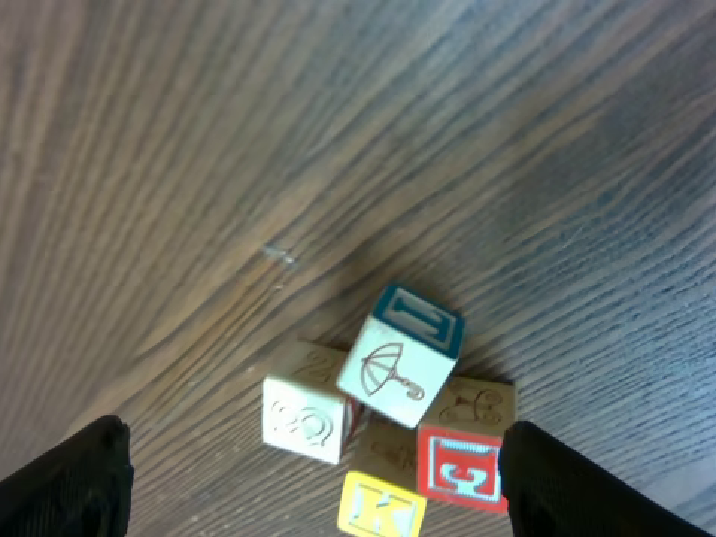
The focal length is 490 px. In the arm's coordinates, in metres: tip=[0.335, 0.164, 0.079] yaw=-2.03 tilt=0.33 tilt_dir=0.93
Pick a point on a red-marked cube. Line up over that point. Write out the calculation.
Red-marked cube: pixel (472, 412)
Spot straight below the gripper: (394, 308)
Gap right in the image: about 0.028 m
Gap up in the image: about -0.035 m
Image right, in the arm's axes = (cos(yaw), sin(yaw)) = (cos(-2.03), sin(-2.03)) = (-0.443, -0.896)
Image up, in the arm's axes = (-sin(yaw), cos(yaw)) = (0.896, -0.443)
Move = gap right * image right + gap up * image up = 0.028 * (-0.443, -0.896) + (-0.035) * (0.896, -0.443) = (-0.044, -0.010) m
New position = tip + move = (0.335, 0.164) + (-0.044, -0.010) = (0.291, 0.154) m
Distance to move = sqrt((-0.044)^2 + (-0.010)^2) = 0.045 m
Lined up before the move (within 0.02 m)? 0.045 >= 0.02, so no
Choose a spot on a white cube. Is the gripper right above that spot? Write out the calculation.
White cube: pixel (406, 351)
Spot straight below the gripper: (394, 308)
Gap right in the image: about 0.006 m
Gap up in the image: about -0.010 m
Image right, in the arm's axes = (cos(yaw), sin(yaw)) = (cos(-2.03), sin(-2.03)) = (-0.443, -0.896)
Image up, in the arm's axes = (-sin(yaw), cos(yaw)) = (0.896, -0.443)
Move = gap right * image right + gap up * image up = 0.006 * (-0.443, -0.896) + (-0.010) * (0.896, -0.443) = (-0.012, -0.001) m
New position = tip + move = (0.335, 0.164) + (-0.012, -0.001) = (0.323, 0.163) m
Distance to move = sqrt((-0.012)^2 + (-0.001)^2) = 0.012 m
Lined up (within 0.02 m)? 0.012 < 0.02, so yes
